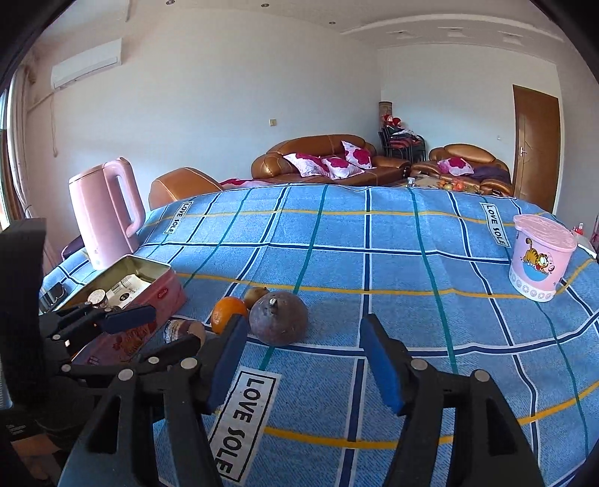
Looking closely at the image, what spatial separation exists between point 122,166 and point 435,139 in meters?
4.262

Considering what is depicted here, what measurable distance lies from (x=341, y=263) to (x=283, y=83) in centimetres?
301.6

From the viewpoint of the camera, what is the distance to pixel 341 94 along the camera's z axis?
2.913 meters

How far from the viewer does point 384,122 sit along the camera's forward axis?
10.917 feet

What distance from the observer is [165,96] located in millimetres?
1562

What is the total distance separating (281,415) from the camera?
0.135m

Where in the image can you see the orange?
(228, 314)

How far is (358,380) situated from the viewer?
15.2 centimetres

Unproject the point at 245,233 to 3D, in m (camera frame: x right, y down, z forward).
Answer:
(-0.093, -0.040, 0.368)

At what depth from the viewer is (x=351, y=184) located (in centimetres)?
226.4

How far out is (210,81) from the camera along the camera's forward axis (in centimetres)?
177.4

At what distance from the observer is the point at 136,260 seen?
0.940 ft

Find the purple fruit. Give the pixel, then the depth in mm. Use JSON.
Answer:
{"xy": [278, 318], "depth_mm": 171}

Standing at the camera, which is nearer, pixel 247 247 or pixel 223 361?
pixel 223 361

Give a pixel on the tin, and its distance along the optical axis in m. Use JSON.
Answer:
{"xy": [165, 296], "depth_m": 0.225}

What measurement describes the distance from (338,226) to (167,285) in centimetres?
25.1

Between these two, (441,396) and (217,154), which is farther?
(217,154)

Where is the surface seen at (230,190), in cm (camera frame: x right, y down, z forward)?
(-15.7, -14.7, 46.9)

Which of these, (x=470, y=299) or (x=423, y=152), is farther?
(x=423, y=152)

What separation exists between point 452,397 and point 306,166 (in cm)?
234.6
